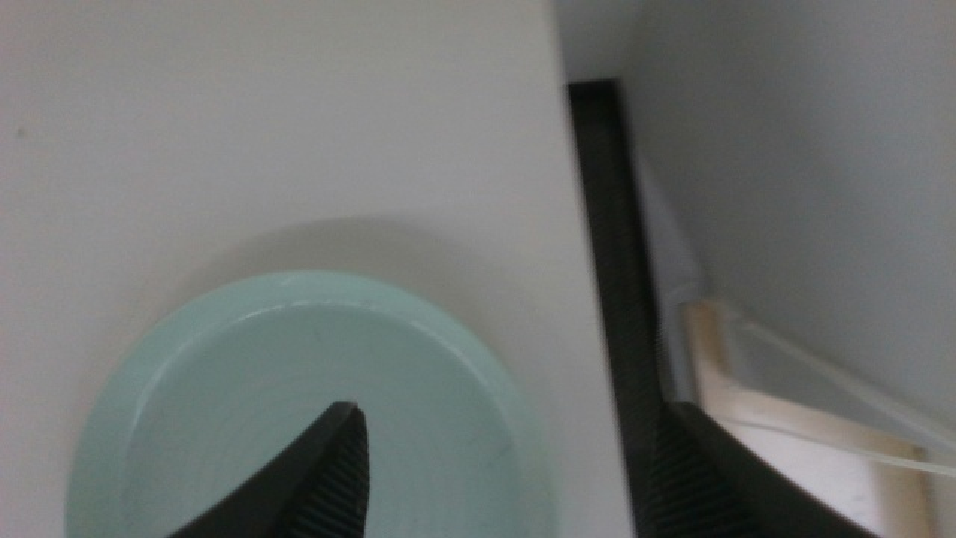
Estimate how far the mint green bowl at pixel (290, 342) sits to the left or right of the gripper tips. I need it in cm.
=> left 8.4 centimeters
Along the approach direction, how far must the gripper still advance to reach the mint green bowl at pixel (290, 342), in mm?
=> 148 millimeters
